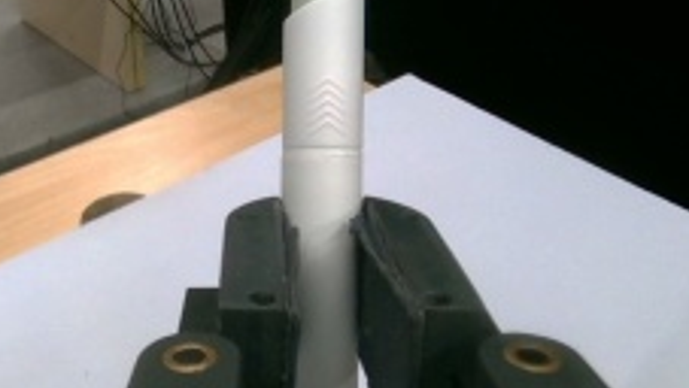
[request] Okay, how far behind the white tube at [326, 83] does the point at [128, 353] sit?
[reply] 7.2 inches behind.
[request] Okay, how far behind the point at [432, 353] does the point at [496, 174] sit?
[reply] 14.0 inches behind.
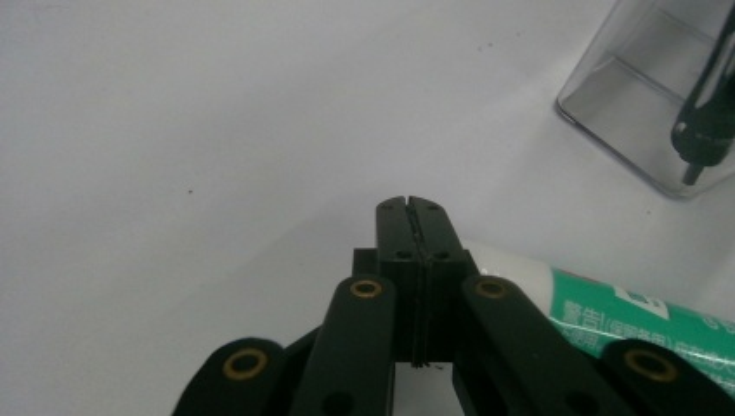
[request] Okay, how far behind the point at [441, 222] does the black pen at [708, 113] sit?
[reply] 0.8 inches behind.
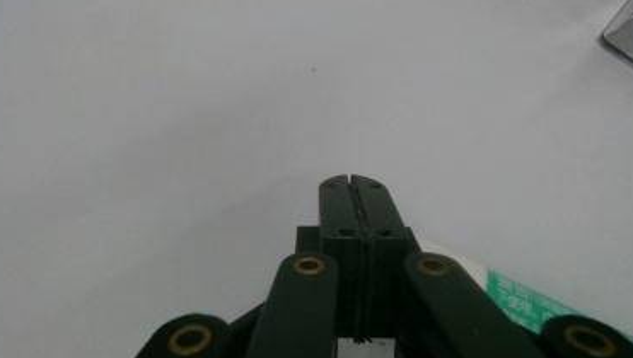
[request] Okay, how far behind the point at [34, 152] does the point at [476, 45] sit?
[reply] 1.4 inches behind.
